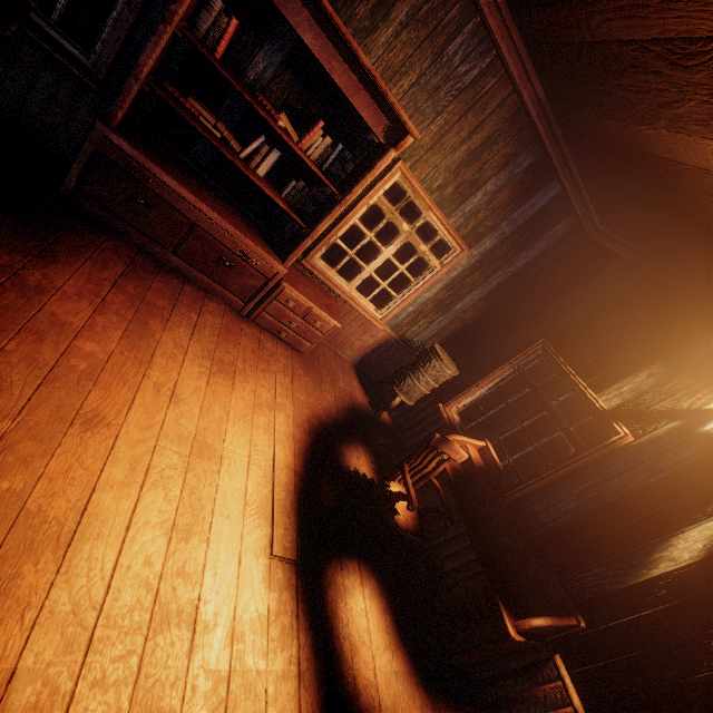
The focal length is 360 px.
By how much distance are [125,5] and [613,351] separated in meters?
5.67

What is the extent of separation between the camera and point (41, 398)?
2.09 metres

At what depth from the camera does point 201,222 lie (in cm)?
356

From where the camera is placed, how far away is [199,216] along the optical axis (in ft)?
11.6

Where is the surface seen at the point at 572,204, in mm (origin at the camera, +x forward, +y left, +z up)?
(4609, -2787, 1966)

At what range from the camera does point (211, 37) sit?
3014 millimetres

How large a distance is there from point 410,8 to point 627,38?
1.88 metres

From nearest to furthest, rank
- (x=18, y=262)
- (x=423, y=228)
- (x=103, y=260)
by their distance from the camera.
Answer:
(x=18, y=262) → (x=103, y=260) → (x=423, y=228)

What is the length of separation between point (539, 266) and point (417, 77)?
306cm

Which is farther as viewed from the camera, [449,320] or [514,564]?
[449,320]

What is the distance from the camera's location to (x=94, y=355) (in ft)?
8.21

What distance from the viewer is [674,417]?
3.35 m

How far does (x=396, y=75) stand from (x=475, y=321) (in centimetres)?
344

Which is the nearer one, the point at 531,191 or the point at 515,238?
the point at 531,191

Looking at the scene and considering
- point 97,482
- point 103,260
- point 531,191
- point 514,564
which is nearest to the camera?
point 97,482

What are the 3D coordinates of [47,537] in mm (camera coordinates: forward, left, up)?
(1730, 1501, -879)

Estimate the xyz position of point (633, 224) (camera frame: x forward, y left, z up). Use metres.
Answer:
(4.08, -3.17, 1.51)

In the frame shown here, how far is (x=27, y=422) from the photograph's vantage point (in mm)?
1959

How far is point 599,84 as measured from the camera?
2.94 metres

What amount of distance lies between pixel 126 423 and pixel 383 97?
10.9ft

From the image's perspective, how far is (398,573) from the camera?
11.6 ft

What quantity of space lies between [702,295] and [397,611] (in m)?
4.32
